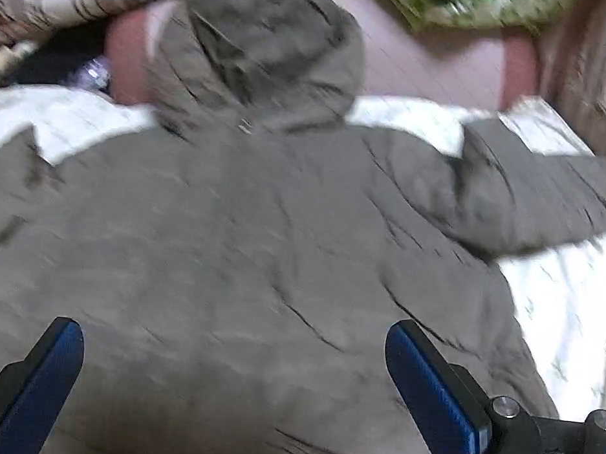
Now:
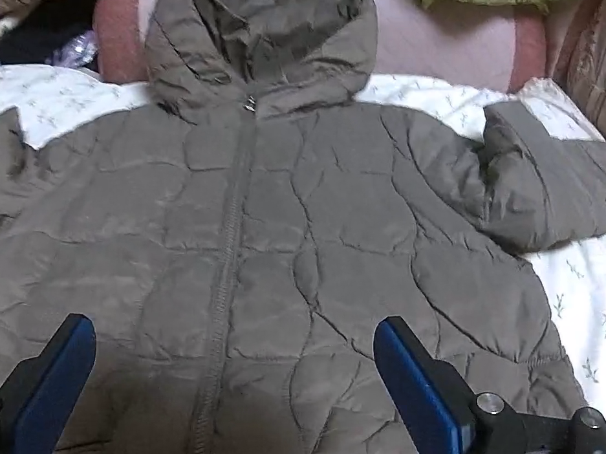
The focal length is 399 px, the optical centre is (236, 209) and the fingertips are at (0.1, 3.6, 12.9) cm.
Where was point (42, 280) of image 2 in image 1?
[50, 273]
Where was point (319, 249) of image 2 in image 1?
[296, 252]
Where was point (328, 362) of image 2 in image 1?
[294, 349]
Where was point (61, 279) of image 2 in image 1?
[66, 273]
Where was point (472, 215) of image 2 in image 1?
[442, 223]
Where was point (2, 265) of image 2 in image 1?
[15, 261]
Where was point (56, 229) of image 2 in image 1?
[64, 231]
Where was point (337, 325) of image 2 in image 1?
[306, 318]
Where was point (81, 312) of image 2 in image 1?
[69, 315]
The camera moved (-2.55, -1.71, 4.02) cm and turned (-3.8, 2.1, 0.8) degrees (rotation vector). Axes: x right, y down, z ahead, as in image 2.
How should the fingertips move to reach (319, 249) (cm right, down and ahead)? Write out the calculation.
In image 1: (296, 252)
Lens distortion: small
With the camera's turn undone = (296, 252) rotated by (3.8, -2.1, -0.8) degrees = (281, 225)
Shift in x = 281 - 319 = -38 px
Pixels from centre = 281 - 236 = 45 px
Depth = (focal length * move right - pixels from centre * move ahead) / shift = (399 * (-2.55) - 45 * 4.02) / (-38) = (-1017.45 - 180.9) / (-38) = -1198.35 / (-38) = 31.5 cm
Right of the camera = (x - centre x) * depth / focal length = (319 - 236) * 31.5 / 399 = 6.6 cm
Down from the camera = (y - centre y) * depth / focal length = (249 - 209) * 31.5 / 399 = 3.2 cm
Offset = (right, down, depth) - fingertips = (6.6, 3.2, 31.5) - (0.1, 3.6, 12.9) = (6.5, -0.4, 18.6) cm
Between the fingers? no
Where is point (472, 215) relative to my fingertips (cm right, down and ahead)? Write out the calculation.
In image 1: (442, 223)
Lens distortion: too large to triangulate
Depth: about 30.2 cm
Right of the camera: about 20.4 cm
Down from the camera: about 0.5 cm
Offset = (right, down, depth) - fingertips = (20.4, 0.5, 30.2) - (0.1, 3.6, 12.9) = (20.3, -3.1, 17.3) cm
Between the fingers? no
